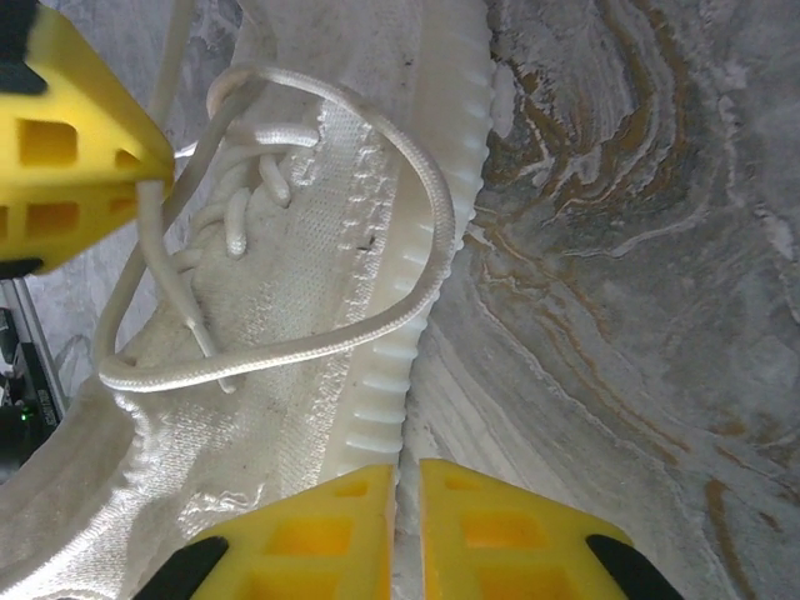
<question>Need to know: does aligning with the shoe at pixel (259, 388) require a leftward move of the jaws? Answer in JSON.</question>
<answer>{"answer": true}</answer>
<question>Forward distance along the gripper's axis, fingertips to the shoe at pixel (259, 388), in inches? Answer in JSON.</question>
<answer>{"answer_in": 1.3}</answer>
